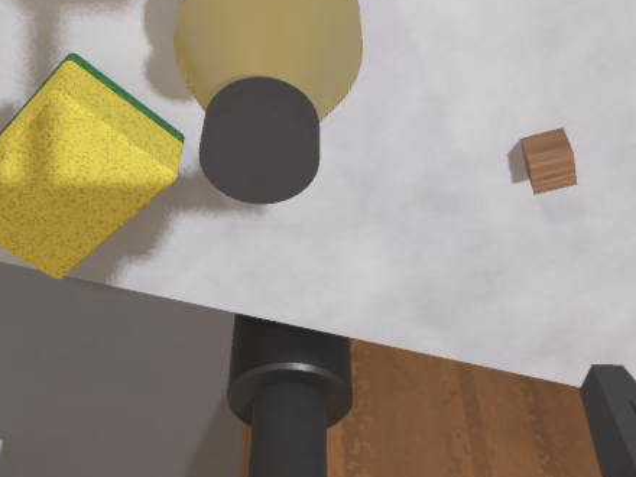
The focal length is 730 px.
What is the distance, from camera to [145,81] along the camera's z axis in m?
0.357

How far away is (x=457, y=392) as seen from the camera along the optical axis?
1.204 m

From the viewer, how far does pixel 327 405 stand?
51.6cm

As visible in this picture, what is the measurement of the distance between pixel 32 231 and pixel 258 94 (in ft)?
0.812

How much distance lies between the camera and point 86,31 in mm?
338

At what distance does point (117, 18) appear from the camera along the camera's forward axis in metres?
0.334

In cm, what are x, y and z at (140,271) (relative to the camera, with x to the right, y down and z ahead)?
(-11.0, 2.0, 44.9)

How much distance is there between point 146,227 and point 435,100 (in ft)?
0.589

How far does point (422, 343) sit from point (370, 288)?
0.221 feet

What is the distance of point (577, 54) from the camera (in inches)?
13.76

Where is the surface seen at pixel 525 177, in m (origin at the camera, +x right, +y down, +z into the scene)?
(0.112, -0.033, 0.400)

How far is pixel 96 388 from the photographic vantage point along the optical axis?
1674mm

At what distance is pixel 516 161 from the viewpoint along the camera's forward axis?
0.393m

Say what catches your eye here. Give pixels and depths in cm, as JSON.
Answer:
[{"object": "cube", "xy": [549, 161], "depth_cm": 36.6}, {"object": "sponge", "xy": [67, 169], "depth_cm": 35.0}, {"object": "bottle", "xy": [269, 44], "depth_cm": 18.7}]
